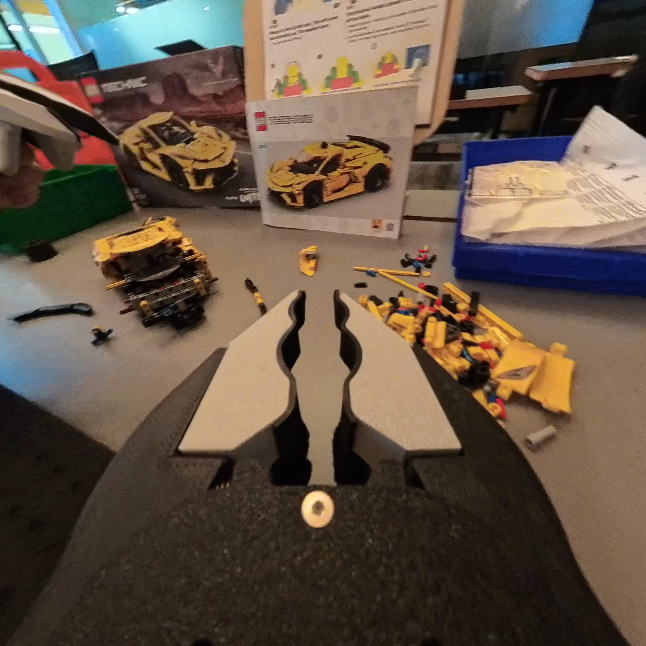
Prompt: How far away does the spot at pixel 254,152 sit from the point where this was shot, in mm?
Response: approximately 475 mm

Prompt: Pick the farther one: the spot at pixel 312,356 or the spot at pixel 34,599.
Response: the spot at pixel 312,356

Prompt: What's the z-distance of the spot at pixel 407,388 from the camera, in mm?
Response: approximately 79 mm

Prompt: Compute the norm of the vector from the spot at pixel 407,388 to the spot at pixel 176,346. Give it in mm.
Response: approximately 282 mm

